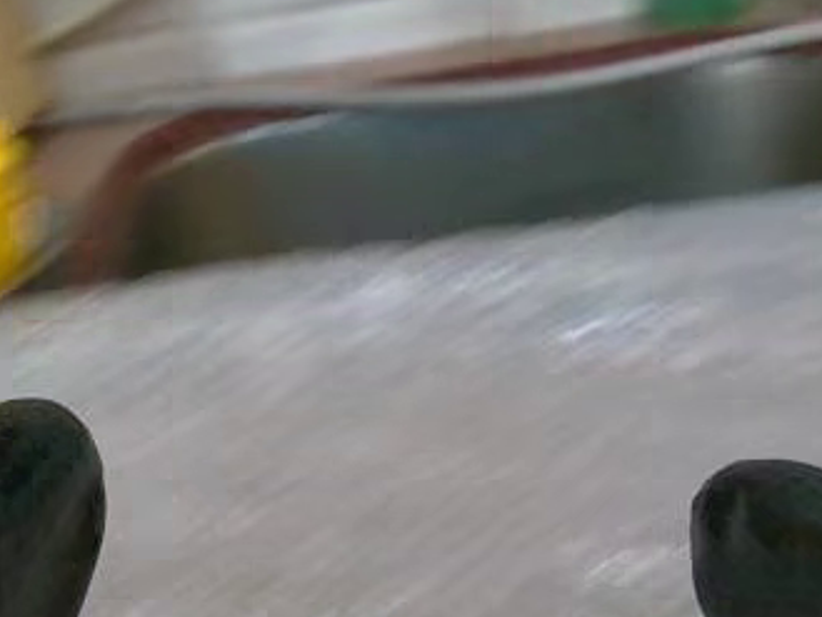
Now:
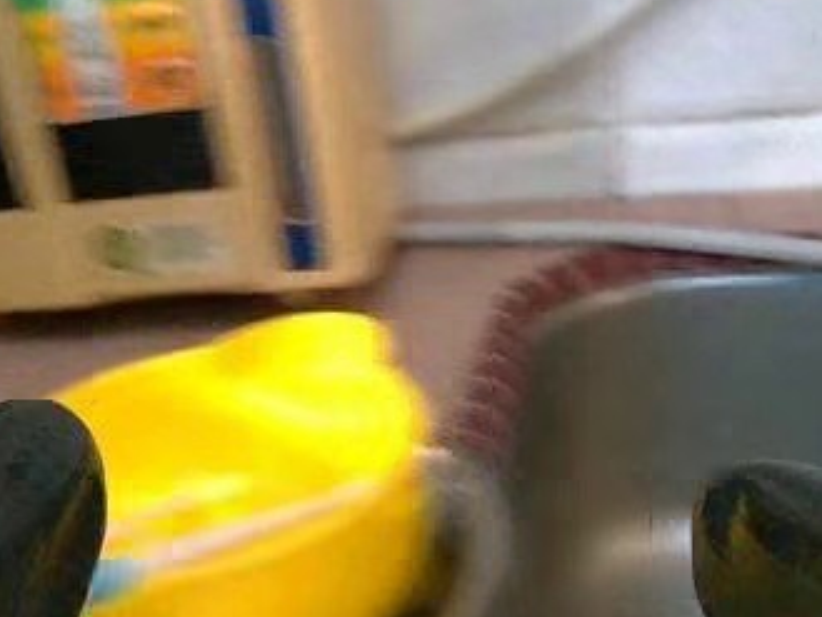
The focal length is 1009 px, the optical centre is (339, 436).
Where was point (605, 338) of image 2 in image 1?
[206, 177]
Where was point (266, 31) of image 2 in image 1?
out of view
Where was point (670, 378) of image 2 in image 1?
[261, 204]
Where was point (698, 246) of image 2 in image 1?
[263, 102]
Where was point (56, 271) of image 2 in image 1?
out of view
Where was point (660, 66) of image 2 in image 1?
out of view
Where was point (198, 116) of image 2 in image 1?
out of view
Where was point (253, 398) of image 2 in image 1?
out of view
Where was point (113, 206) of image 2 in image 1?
out of view
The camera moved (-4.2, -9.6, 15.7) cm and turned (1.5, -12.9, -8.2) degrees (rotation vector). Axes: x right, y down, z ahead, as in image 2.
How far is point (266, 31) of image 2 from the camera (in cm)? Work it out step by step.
In image 1: out of view, so can't triangulate
Depth by eye: about 36.3 cm
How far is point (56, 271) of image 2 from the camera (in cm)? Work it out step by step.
In image 1: out of view, so can't triangulate
Depth by eye: about 42.6 cm
